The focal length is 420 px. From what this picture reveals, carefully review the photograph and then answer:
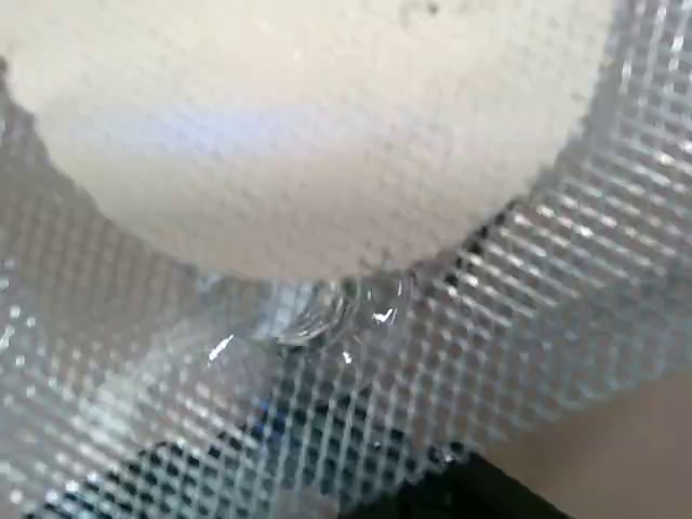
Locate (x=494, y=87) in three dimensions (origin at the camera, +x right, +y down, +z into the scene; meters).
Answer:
(0.019, -0.023, 0.053)

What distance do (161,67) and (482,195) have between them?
0.046m

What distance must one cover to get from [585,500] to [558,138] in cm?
18.8

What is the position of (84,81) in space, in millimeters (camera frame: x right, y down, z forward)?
(-36, -25, 56)

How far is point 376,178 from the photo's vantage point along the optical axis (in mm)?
54

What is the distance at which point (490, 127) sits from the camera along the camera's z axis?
5.3 centimetres

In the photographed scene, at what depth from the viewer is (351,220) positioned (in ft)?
0.176

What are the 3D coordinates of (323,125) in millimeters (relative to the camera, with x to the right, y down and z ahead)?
(-3, -18, 54)

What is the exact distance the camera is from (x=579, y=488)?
0.179 meters

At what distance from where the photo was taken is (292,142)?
54 millimetres

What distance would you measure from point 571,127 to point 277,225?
0.130 feet

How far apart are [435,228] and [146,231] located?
0.038 metres

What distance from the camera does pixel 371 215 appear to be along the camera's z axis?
0.054 metres

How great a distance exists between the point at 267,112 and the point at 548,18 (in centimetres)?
3.8

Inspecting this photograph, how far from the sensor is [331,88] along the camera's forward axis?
0.054m

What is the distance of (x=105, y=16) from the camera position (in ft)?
0.185

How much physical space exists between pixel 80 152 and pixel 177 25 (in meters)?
0.022

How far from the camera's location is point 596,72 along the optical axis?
0.174 ft
